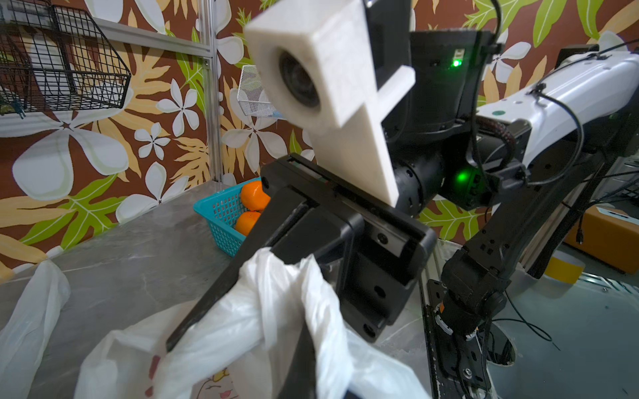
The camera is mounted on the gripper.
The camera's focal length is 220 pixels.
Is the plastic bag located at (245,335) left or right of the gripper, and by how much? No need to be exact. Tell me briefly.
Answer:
0.03 m to the left, roughly.
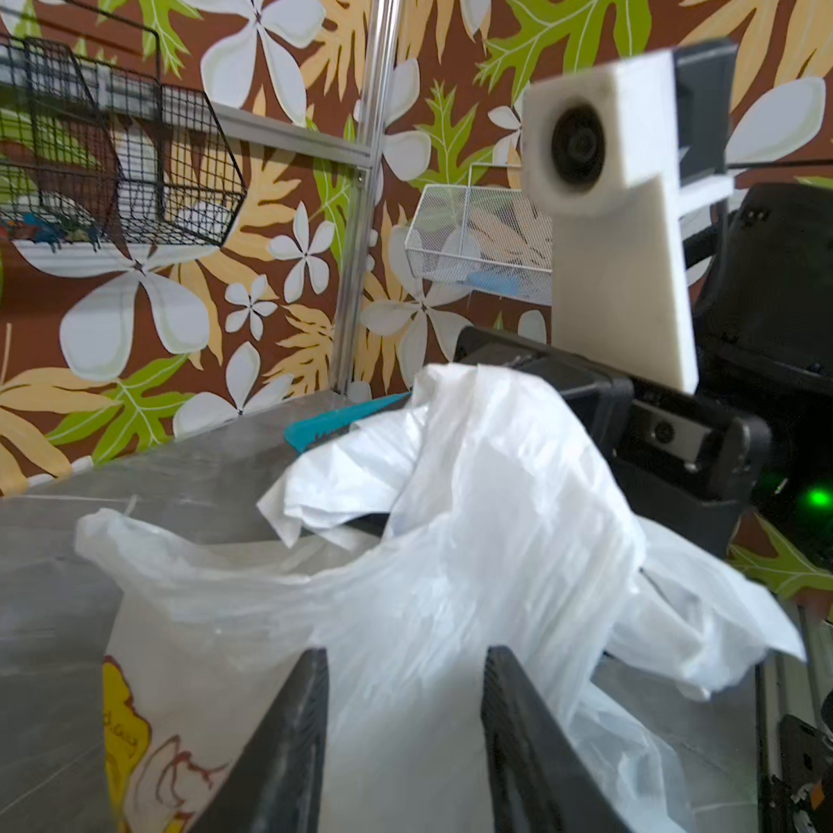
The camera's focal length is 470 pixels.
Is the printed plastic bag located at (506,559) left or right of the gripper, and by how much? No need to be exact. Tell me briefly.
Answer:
0.02 m to the right, roughly.
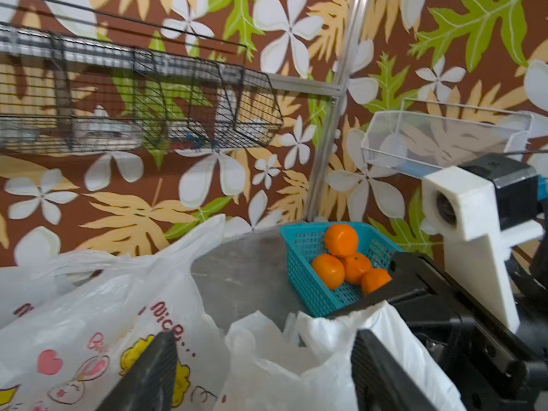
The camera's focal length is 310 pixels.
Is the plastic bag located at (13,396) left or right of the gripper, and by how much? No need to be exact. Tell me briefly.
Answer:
0.27 m to the left, roughly.
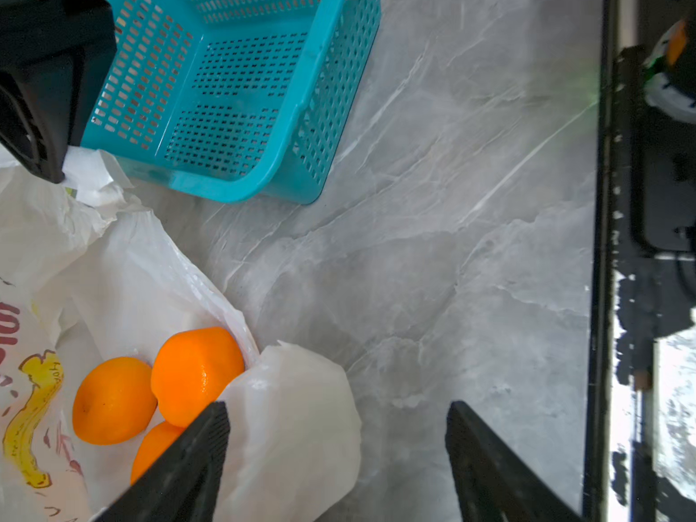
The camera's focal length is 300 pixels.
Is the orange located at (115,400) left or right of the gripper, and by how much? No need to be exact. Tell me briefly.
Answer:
0.20 m to the left, roughly.
